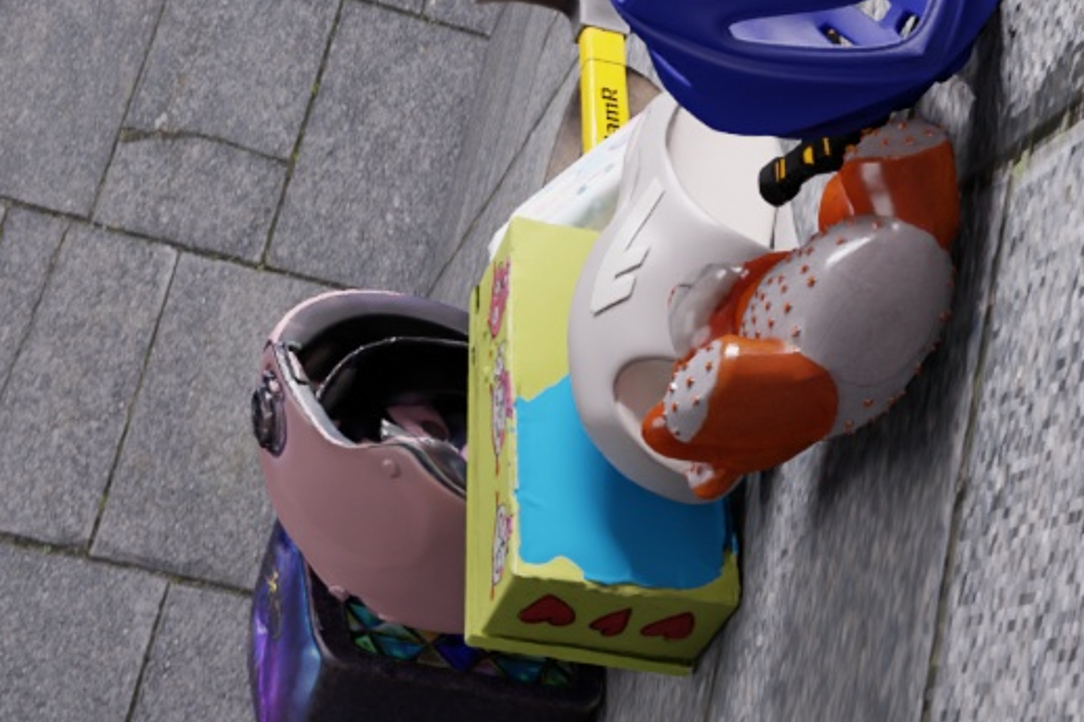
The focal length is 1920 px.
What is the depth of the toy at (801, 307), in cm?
78.4
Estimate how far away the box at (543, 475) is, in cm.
98.3
